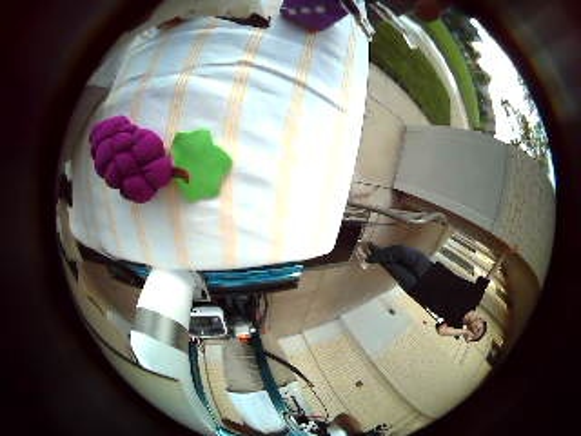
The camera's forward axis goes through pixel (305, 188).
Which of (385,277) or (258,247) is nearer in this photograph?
(258,247)

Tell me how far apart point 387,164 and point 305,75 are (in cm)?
148.1

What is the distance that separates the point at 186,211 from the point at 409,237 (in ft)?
9.842

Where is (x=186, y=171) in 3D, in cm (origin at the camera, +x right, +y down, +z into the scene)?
(-10.6, -2.6, 9.8)

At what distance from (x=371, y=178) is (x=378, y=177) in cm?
11.5

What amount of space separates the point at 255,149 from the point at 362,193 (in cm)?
128.2

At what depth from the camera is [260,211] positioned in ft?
0.519

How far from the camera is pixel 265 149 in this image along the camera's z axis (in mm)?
138

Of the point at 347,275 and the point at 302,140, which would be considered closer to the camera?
the point at 302,140

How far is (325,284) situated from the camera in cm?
153.2

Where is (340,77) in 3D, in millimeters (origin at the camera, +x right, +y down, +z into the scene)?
(49, -164, 139)

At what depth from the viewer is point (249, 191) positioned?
0.146 m

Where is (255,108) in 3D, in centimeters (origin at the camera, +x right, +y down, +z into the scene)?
(-5.0, -9.4, 11.9)

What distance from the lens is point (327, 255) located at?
661mm

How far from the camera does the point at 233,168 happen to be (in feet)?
0.428

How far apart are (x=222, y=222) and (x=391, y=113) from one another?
1658mm

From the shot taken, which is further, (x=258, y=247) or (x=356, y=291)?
(x=356, y=291)

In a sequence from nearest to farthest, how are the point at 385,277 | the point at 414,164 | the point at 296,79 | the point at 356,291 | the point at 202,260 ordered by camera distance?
the point at 296,79
the point at 202,260
the point at 414,164
the point at 356,291
the point at 385,277

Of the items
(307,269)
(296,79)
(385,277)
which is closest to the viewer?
(296,79)

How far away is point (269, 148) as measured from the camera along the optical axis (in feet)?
0.456

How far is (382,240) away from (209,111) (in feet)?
6.876

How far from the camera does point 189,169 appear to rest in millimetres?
110

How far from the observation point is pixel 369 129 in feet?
3.480
